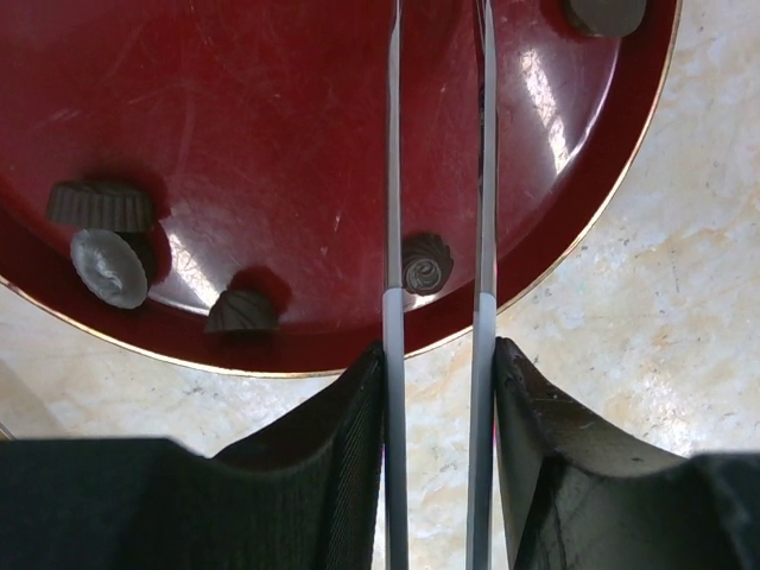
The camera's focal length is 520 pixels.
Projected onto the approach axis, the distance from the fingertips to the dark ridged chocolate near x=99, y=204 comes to 6.4 centimeters.
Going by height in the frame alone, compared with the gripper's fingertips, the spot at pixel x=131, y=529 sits lower.
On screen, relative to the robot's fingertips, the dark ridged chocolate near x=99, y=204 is higher.
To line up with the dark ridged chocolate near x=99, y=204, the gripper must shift left.
